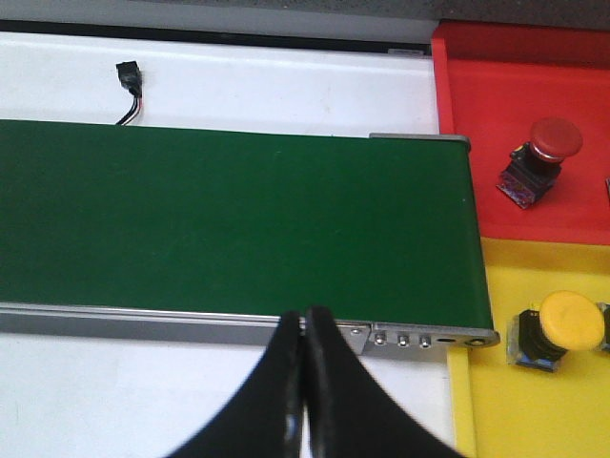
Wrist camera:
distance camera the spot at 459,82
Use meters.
0.487 m
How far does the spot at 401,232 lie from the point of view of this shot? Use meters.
0.328 m
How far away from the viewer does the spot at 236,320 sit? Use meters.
0.300 m
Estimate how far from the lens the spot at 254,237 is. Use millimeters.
326 mm
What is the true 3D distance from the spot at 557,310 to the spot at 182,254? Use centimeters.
24.1 cm
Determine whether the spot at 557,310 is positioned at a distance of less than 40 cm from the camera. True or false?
true
